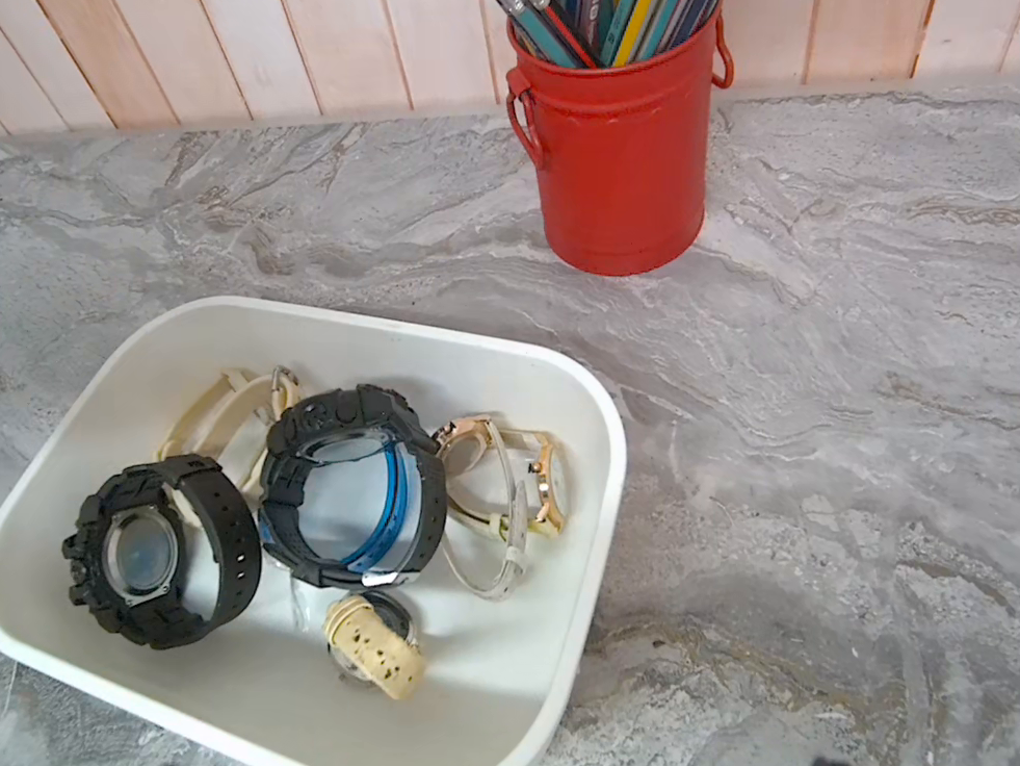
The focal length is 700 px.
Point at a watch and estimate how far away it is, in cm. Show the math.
Position in the image: (127, 544)
Endpoints: (70, 576), (255, 532)
Apparent size = √((255 - 70)² + (576 - 532)²) = 190 px
Actual size ≈ 7.8 cm
Depth = focal length × actual size / apparent size = 700 × 7.8 / 190 = 28.7 cm
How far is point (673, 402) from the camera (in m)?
0.34
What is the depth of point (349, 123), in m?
0.53
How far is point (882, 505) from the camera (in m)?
0.29
